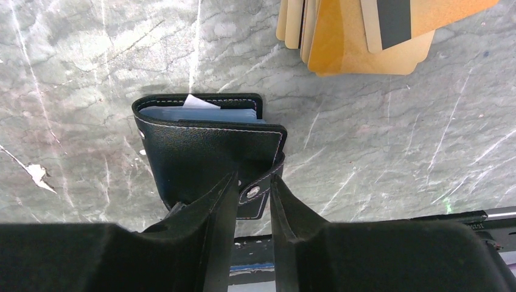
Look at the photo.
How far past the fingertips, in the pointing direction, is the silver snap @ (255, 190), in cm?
Roughly 0.9 cm ahead of the tips.
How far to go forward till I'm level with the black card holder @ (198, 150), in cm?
Approximately 1.4 cm.
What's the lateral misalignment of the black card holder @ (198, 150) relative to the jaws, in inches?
Close to 1.2 in to the left.
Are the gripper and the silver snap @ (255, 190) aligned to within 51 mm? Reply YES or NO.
YES
